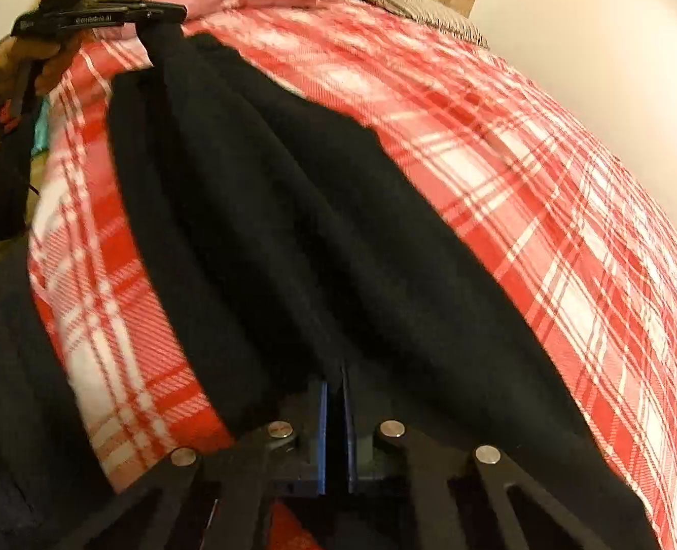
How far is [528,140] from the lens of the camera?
375 mm

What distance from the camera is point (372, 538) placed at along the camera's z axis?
0.100m

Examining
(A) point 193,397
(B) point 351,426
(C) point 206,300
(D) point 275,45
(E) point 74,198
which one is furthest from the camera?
(D) point 275,45

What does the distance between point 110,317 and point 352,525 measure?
0.159 meters

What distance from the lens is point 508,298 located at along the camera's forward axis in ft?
0.572

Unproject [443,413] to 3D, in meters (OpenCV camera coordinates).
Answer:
(0.051, 0.066, 0.134)

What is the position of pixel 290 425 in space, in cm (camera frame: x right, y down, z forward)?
(-1.4, 4.3, 8.1)

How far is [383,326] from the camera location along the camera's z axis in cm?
13.7

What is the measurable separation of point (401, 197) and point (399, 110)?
0.576ft

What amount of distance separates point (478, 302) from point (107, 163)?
278mm

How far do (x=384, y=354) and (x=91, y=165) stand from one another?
25.5cm

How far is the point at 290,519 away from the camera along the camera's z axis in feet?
0.331

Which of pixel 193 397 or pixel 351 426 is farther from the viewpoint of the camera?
pixel 193 397

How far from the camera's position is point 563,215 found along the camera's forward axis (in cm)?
28.8

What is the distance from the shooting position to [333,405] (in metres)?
0.112

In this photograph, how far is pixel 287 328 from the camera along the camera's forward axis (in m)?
0.131

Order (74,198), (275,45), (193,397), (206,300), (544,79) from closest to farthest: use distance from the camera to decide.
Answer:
1. (193,397)
2. (206,300)
3. (74,198)
4. (275,45)
5. (544,79)

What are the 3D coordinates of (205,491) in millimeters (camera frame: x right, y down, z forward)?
(-31, 50, 55)

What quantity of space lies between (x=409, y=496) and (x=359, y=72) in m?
0.408

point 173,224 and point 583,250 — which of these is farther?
point 583,250

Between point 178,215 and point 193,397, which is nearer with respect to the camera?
point 193,397

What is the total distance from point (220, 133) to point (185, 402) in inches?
5.78

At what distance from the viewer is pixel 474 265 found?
0.587ft
